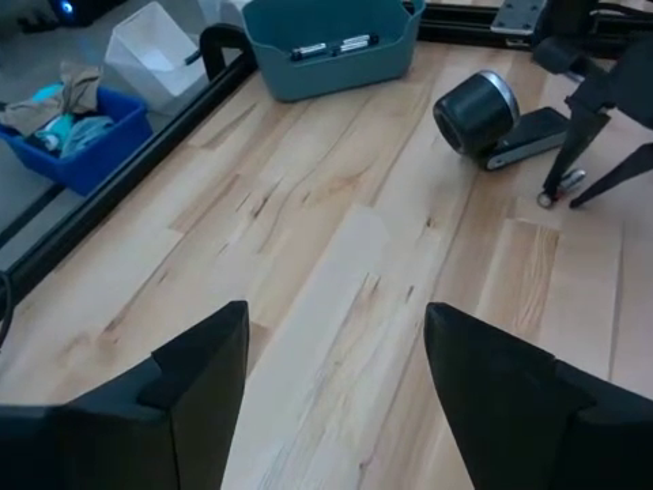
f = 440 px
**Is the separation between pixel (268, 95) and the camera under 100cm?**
Yes

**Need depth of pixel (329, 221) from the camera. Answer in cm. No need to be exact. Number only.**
41

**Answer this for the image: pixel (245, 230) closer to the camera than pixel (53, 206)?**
Yes

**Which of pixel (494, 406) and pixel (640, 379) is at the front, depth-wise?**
pixel (494, 406)

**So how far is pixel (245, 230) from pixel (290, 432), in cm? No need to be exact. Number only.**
19

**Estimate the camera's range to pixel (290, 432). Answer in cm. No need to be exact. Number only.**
29

